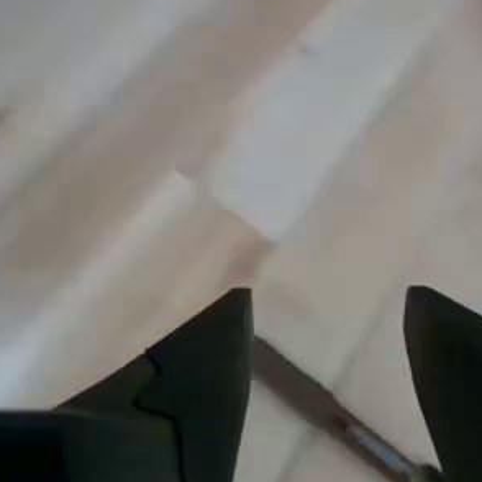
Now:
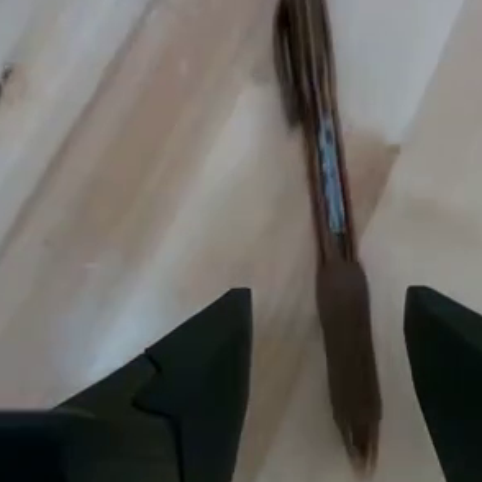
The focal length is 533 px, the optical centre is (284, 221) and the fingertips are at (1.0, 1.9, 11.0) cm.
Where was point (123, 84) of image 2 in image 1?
[81, 147]
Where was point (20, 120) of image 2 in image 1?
out of view
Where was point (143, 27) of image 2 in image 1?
[103, 112]
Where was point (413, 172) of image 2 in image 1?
[276, 266]
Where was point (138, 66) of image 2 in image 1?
[96, 136]
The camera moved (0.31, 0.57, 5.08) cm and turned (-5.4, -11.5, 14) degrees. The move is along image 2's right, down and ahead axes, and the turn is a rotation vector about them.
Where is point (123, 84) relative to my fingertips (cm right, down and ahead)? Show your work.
Match in image 1: (81, 147)
Lens distortion: small
Without the rotation = (81, 147) rotated by (5.4, 11.5, -14) degrees = (176, 138)
Disparity in y = 138 - 84 = 54 px
Pixels from centre = 138 - 221 = -83 px
Depth = (focal length * move down - pixels from centre * move ahead) / disparity = (533 * 0.57 - (-83) * 5.08) / 54 = (303.81 - (-421.64)) / 54 = 725.45 / 54 = 13.4 cm
Right of the camera = (x - centre x) * depth / focal length = (123 - 284) * 13.4 / 533 = -4.0 cm
Down from the camera = (y - centre y) * depth / focal length = (84 - 221) * 13.4 / 533 = -3.4 cm
Offset = (right, down, depth) - fingertips = (-4.0, -3.4, 13.4) - (1.0, 1.9, 11.0) = (-5.0, -5.3, 2.4) cm
Is that point where the fingertips would close? no
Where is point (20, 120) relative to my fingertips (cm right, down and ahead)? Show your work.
Match in image 1: out of view, so can't triangulate
Estimated depth ~ 13.1 cm
Right of the camera = (x - centre x) * depth / focal length = (20 - 284) * 13.1 / 533 = -6.5 cm
Down from the camera = (y - centre y) * depth / focal length = (120 - 221) * 13.1 / 533 = -2.5 cm
Offset = (right, down, depth) - fingertips = (-6.5, -2.5, 13.1) - (1.0, 1.9, 11.0) = (-7.5, -4.4, 2.1) cm
Is that point where the fingertips would close? no
